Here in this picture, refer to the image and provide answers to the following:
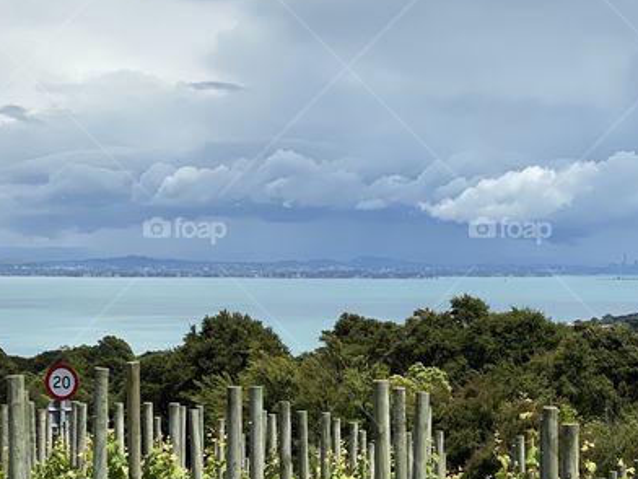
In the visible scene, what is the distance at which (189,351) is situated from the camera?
65.7 meters

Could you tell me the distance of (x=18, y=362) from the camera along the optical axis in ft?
242

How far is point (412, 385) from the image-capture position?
3783cm

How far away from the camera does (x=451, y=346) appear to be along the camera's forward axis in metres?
58.1

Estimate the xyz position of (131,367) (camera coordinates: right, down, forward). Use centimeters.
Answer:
(-215, 148, 1589)

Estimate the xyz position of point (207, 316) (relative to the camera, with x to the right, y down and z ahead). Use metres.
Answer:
(-5.30, 3.76, 66.10)

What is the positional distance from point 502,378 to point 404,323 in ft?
39.8

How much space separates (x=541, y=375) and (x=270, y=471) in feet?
90.5

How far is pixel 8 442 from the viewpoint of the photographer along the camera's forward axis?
13515 millimetres

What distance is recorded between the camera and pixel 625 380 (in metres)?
56.1

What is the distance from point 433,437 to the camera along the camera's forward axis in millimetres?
36797

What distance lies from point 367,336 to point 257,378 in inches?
481

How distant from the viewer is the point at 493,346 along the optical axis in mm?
57809

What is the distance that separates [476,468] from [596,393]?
11.6 meters

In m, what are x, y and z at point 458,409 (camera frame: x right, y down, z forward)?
(4.97, 6.10, 48.11)

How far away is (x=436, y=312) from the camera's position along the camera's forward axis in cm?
6162
